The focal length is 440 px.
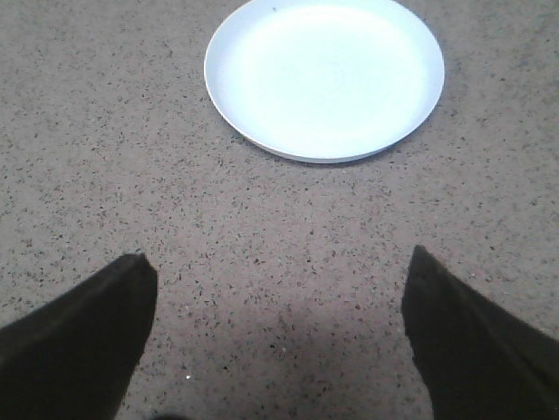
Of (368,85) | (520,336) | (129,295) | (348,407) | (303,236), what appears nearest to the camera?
(520,336)

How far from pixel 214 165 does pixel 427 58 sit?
18.8 cm

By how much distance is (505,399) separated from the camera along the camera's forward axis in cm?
7.3

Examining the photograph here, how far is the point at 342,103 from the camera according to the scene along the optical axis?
0.345m

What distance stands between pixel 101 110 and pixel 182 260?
0.484 feet

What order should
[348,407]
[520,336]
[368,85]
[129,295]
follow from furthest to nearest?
[368,85], [348,407], [129,295], [520,336]

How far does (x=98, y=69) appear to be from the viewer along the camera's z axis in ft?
1.210

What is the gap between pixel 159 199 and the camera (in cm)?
30.9

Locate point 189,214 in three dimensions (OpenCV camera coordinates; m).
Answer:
(-0.061, 0.003, 0.303)

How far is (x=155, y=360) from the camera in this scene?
0.853 feet

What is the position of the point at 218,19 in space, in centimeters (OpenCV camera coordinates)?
(-5.5, -17.3, 39.7)

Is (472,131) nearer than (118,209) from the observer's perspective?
No

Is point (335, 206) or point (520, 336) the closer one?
point (520, 336)

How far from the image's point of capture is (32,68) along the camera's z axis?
0.371 m

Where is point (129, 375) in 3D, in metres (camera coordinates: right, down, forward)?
(-0.032, 0.035, 0.098)

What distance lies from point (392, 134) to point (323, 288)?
124 mm

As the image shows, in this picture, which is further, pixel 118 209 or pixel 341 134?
pixel 341 134

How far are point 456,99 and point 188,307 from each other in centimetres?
25.2

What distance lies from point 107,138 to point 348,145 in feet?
0.593

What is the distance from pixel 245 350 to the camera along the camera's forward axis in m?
0.261

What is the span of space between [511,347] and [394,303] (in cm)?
20.3

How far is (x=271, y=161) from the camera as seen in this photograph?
323 mm

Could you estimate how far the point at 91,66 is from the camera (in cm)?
37.0
